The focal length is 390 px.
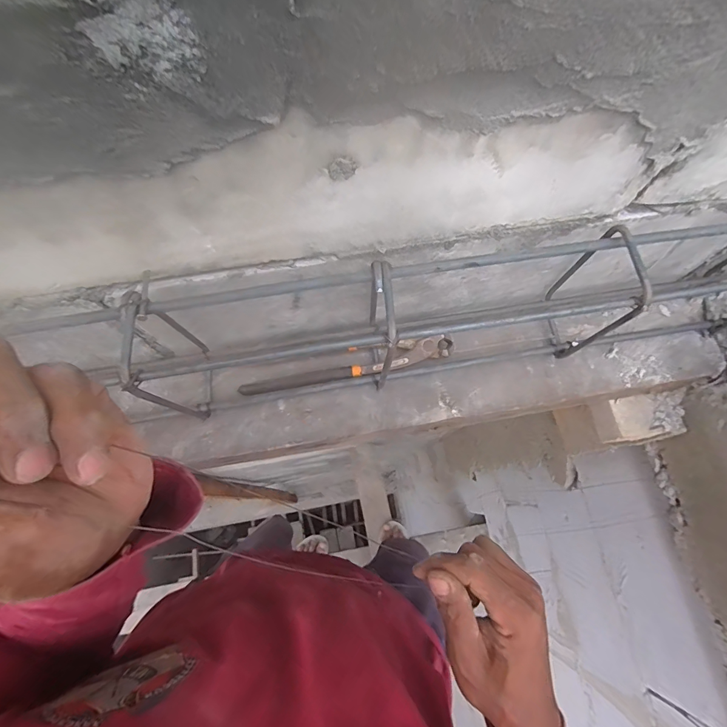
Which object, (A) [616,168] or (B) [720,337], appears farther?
(B) [720,337]

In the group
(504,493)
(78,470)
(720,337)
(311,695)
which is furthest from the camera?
(504,493)

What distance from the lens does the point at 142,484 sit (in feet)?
0.622

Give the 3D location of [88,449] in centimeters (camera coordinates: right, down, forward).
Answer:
(-9.7, 3.0, 13.5)

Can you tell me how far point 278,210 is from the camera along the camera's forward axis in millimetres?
251

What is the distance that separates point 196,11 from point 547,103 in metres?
0.177

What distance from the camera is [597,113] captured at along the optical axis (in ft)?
0.730

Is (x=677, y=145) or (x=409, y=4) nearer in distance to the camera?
(x=409, y=4)

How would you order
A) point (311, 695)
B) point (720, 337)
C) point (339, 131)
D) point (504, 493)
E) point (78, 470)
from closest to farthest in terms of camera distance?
point (78, 470) → point (339, 131) → point (311, 695) → point (720, 337) → point (504, 493)

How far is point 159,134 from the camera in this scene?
185mm

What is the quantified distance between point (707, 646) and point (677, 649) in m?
0.068

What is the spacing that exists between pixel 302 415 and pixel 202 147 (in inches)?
10.16

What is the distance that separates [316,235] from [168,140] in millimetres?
111

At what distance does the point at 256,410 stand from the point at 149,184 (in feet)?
0.757

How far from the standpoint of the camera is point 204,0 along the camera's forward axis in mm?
136

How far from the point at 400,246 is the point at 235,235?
12.5 cm

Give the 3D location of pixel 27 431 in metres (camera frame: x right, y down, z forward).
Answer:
(-0.108, 0.022, 0.123)

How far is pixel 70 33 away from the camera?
13.5 cm

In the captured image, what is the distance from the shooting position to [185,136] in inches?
7.50

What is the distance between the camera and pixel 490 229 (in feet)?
1.014

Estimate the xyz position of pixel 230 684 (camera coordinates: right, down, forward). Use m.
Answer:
(-0.077, 0.187, 0.224)

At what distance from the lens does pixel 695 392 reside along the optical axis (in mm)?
454
